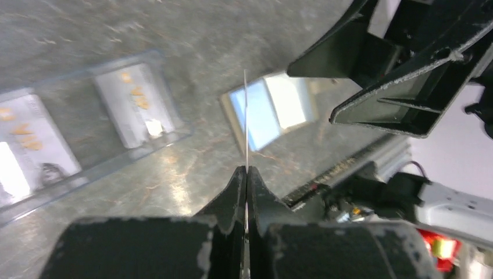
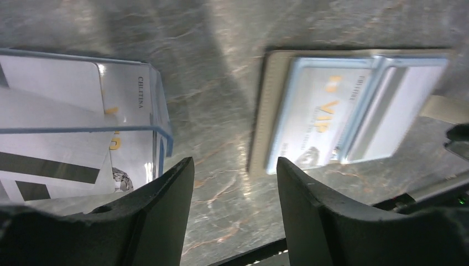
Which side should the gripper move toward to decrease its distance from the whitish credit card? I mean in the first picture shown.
left
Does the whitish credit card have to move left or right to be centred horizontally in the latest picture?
left
